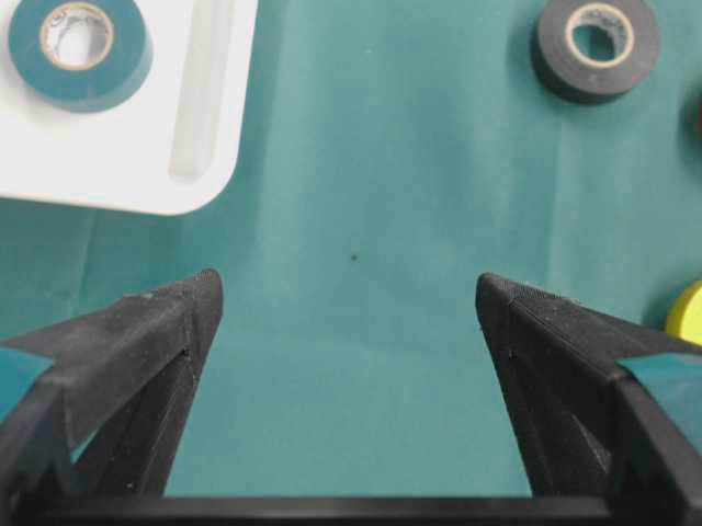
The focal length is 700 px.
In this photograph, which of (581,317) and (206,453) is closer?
(581,317)

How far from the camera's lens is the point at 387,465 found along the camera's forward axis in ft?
1.179

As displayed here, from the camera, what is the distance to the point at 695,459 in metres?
0.088

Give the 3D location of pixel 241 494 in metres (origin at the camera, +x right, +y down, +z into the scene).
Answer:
(-0.050, 0.121, 0.355)

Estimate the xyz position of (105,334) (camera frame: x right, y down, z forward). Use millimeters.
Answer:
(-38, 13, 115)

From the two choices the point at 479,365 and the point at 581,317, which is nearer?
the point at 581,317

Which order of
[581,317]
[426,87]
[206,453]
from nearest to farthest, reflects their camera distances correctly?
[581,317] < [206,453] < [426,87]

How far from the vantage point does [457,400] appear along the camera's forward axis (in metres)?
0.365

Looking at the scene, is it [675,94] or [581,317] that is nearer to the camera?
[581,317]

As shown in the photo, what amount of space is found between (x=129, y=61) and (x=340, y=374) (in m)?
0.197

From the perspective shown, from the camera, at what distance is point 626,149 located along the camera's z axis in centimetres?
38.7

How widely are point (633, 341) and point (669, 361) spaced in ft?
0.033

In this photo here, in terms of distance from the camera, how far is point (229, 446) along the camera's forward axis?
358 mm

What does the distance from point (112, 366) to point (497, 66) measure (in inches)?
13.18

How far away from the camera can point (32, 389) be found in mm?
93

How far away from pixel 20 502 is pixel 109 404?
0.072ft

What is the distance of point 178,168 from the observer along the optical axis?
1.231ft

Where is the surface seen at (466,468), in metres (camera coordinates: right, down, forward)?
(0.066, 0.109, 0.361)

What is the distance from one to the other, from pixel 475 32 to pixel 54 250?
10.24 inches

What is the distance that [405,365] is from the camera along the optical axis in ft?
1.203

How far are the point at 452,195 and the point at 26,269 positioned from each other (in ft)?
0.753

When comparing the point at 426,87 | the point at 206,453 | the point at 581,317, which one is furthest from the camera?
the point at 426,87

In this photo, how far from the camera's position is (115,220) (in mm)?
371
